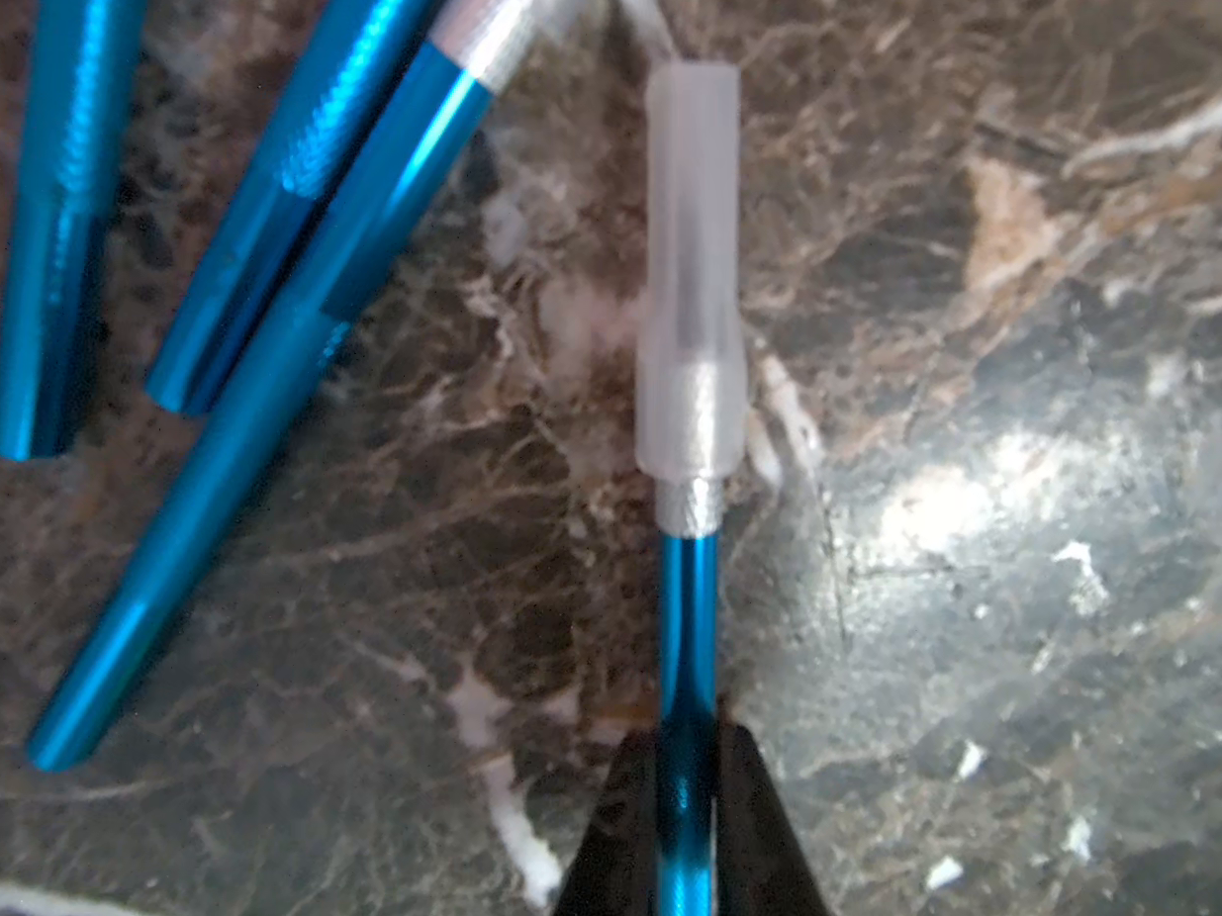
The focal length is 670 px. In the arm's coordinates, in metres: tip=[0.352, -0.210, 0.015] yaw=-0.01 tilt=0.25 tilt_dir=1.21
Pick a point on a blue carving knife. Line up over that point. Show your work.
Blue carving knife: pixel (690, 622)
Where the gripper would land: (684, 763)
Error right in the picture ≈ 0.000 m
Error up in the picture ≈ 0.024 m
Picture right, in the arm's axes = (cos(yaw), sin(yaw)) = (cos(-0.01), sin(-0.01)) = (1.000, -0.010)
Picture up, in the arm's axes = (-sin(yaw), cos(yaw)) = (0.010, 1.000)
Move = error right × picture right + error up × picture up = 0.000 × (1.000, -0.010) + 0.024 × (0.010, 1.000) = (0.000, 0.024) m
Target = tip + move = (0.352, -0.210) + (0.000, 0.024) = (0.352, -0.186) m
Length of the move = √(0.000² + 0.024²) = 0.024 m
Lined up already (within 0.02 m)? 0.024 ≥ 0.02, so no
